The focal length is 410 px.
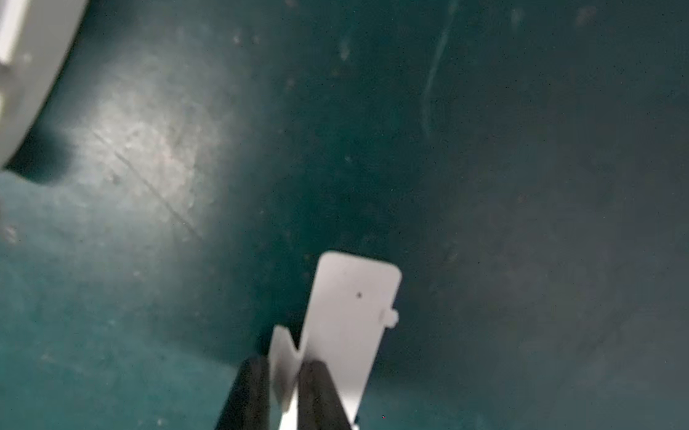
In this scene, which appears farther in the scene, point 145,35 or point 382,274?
point 382,274

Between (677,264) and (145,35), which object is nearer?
(145,35)

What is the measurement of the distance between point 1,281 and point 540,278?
0.403 feet

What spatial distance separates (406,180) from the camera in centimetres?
8.6

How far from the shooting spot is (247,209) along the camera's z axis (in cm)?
8.6

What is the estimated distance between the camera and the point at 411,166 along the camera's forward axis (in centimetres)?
8.5

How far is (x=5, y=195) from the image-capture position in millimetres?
79

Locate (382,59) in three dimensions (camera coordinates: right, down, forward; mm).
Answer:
(7, -27, 75)

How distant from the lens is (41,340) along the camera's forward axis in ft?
0.32

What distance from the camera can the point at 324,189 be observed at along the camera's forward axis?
0.09 metres

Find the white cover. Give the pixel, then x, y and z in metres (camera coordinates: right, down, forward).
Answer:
(351,325), at (0.001, 0.023, 0.100)

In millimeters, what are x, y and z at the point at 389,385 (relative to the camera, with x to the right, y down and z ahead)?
(9, 37, 109)

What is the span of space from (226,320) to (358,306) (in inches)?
1.21

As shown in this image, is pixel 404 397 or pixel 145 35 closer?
pixel 145 35

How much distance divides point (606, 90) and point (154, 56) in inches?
3.26

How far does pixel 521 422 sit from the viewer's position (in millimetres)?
119

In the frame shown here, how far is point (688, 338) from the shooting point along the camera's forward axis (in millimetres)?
110

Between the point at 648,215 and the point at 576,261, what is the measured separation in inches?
0.60
